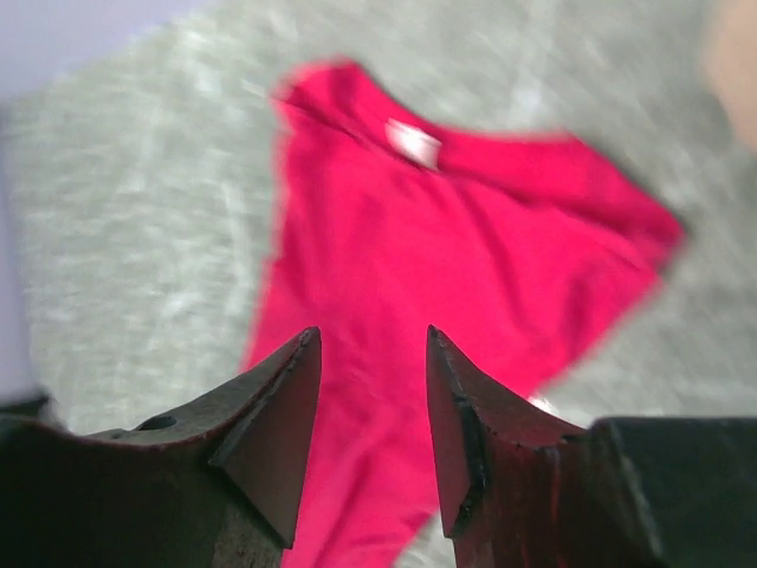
Query: If someone blew on the red cloth located at (518, 247) from the side facing away from the middle of the photo, which way would it drift in the image, left or right?
Result: Left
Query: Which side edge, left or right, could the red cloth located at (518, 247) reach with the shorter sideways trip?
Result: Right
